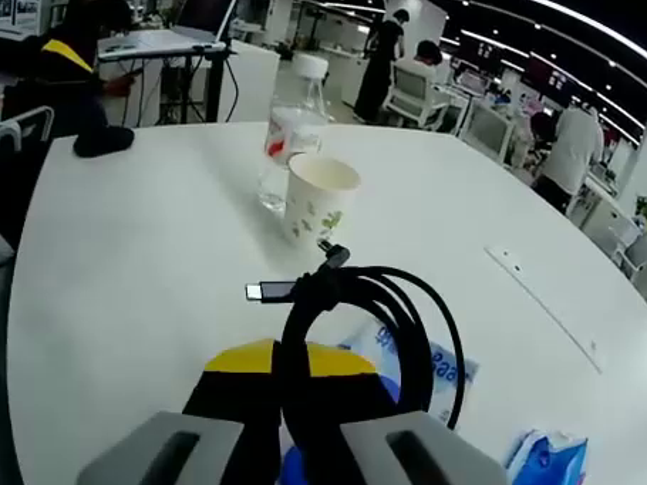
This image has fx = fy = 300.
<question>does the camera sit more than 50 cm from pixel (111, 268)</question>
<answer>no</answer>
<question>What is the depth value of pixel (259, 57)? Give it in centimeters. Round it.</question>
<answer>approx. 166 cm</answer>
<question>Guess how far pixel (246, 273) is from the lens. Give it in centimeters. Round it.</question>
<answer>approx. 26 cm</answer>
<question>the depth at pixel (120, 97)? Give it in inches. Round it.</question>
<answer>approx. 47 in</answer>
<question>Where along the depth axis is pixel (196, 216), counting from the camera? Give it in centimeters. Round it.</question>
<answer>approx. 30 cm</answer>
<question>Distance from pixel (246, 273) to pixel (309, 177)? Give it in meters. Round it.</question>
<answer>approx. 0.11 m</answer>
